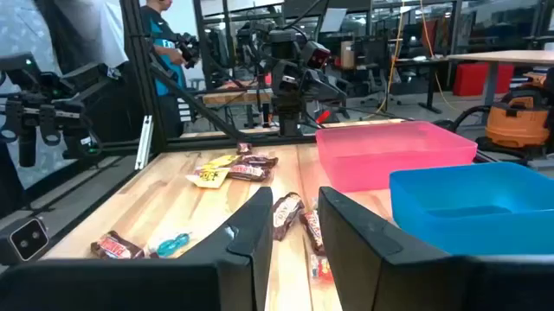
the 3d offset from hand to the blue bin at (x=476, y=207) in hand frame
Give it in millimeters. 288mm to the right, 165mm down, 266mm forward
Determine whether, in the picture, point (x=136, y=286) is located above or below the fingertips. below
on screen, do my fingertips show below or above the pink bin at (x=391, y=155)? below
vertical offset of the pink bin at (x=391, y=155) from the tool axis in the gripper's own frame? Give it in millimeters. 109mm down
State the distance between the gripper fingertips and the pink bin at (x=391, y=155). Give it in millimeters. about 400mm
